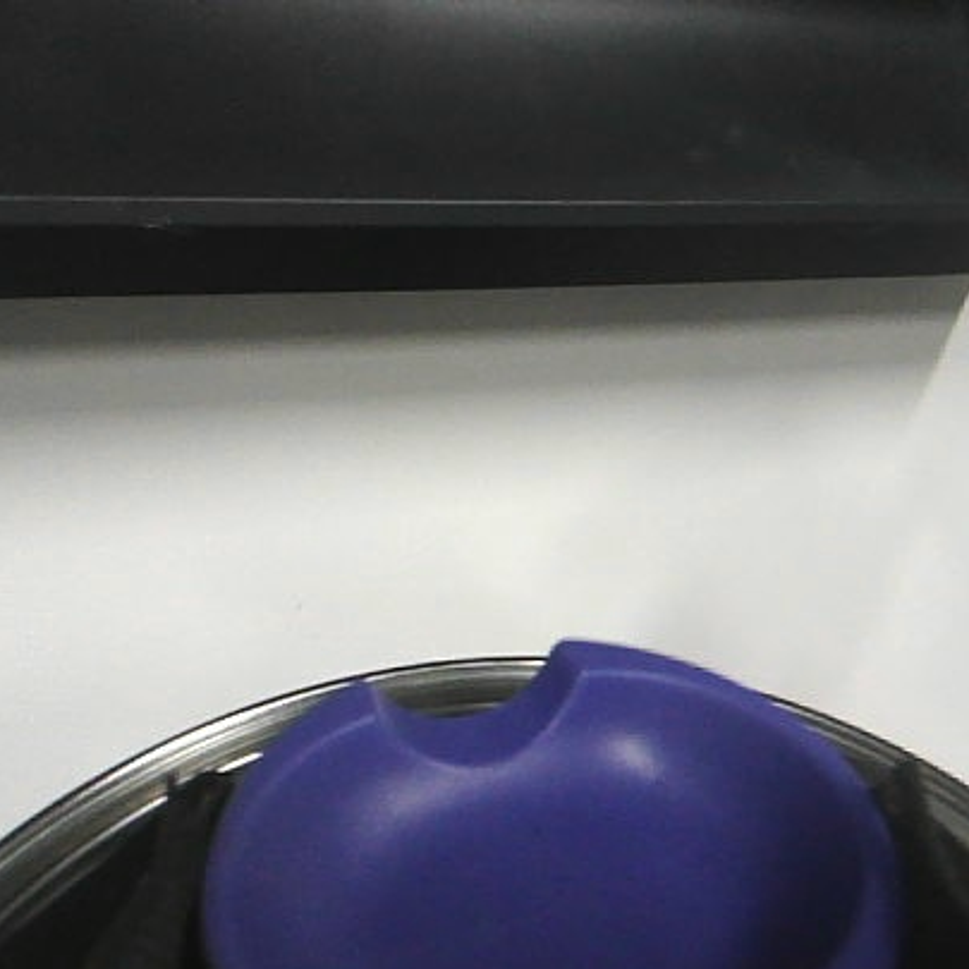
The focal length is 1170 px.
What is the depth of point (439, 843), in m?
0.09
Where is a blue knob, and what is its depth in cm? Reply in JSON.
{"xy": [584, 915], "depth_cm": 8.9}
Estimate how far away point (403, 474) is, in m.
0.40
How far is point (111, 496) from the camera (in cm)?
35.6
